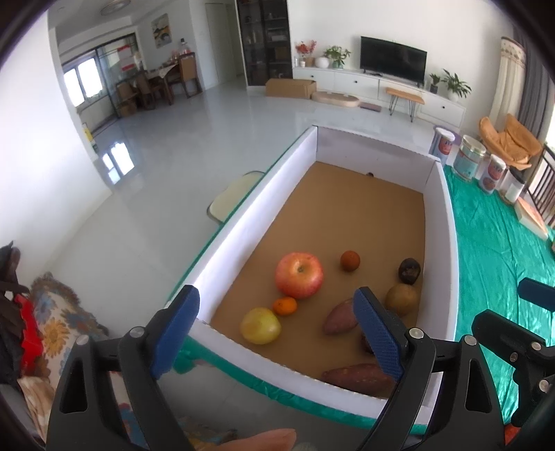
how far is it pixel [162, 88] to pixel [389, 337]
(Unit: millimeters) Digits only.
4409
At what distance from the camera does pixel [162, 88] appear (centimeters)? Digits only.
290.7
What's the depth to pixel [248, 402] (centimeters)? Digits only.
58.8
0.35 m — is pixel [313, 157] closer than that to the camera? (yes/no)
no
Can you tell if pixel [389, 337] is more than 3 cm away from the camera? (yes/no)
yes
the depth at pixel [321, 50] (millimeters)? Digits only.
2059
